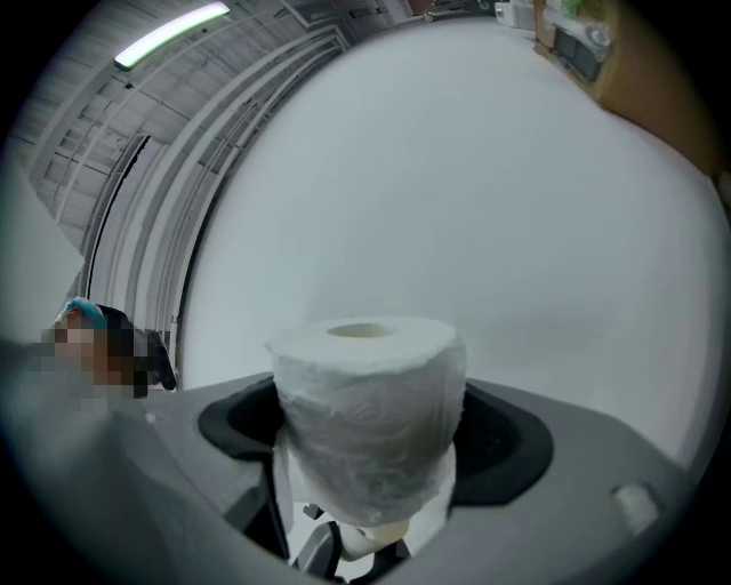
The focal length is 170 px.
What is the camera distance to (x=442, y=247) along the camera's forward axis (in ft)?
0.750

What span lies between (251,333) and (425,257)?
18.31 inches

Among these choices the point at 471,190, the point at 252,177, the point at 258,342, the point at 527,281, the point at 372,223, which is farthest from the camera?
the point at 252,177

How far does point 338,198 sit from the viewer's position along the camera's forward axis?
0.350m

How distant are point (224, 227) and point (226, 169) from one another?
0.744m

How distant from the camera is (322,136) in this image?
47.4cm

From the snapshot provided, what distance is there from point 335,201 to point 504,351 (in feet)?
1.323

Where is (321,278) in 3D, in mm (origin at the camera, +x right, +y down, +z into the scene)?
(-88, -27, 324)

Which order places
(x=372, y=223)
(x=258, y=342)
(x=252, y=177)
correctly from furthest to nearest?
(x=252, y=177), (x=258, y=342), (x=372, y=223)

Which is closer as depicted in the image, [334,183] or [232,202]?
[334,183]

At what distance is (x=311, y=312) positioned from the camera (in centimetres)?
32.1

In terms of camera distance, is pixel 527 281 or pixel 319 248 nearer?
pixel 527 281

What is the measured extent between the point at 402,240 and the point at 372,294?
96 millimetres

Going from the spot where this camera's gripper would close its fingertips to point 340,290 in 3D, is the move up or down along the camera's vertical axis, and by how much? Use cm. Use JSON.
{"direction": "up", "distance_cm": 5.5}

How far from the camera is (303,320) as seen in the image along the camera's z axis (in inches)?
12.86

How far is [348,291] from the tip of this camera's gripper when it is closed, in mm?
190

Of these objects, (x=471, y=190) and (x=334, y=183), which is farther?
(x=334, y=183)

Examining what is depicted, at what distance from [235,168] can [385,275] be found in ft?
5.542

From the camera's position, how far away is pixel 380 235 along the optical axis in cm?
27.9

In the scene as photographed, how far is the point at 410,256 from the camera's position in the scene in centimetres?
24.8

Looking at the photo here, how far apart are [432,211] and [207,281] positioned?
1091 mm

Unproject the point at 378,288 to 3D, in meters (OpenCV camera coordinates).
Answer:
(0.018, -0.005, 0.264)

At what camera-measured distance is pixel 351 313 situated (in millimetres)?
277

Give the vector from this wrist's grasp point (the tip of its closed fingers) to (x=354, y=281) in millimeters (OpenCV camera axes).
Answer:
(-14, -70, 180)

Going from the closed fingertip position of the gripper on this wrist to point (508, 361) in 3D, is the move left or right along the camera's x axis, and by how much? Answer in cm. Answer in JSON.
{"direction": "right", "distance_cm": 17.7}

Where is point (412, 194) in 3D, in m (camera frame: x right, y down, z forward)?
(0.078, -0.166, 0.266)

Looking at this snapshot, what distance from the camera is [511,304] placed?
0.578 feet
